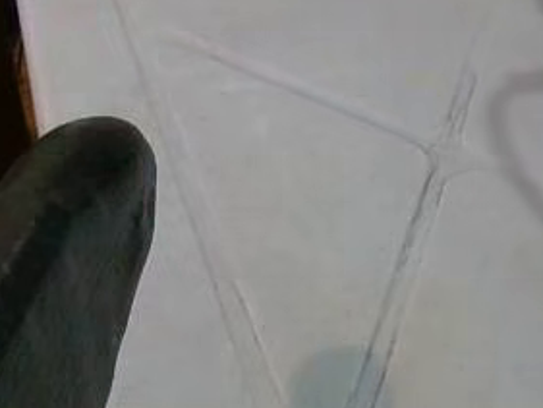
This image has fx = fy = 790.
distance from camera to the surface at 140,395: 0.15 m
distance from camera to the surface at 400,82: 0.22 m
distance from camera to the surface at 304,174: 0.20 m
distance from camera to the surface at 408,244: 0.18 m
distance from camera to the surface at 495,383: 0.15 m
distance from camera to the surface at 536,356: 0.16 m
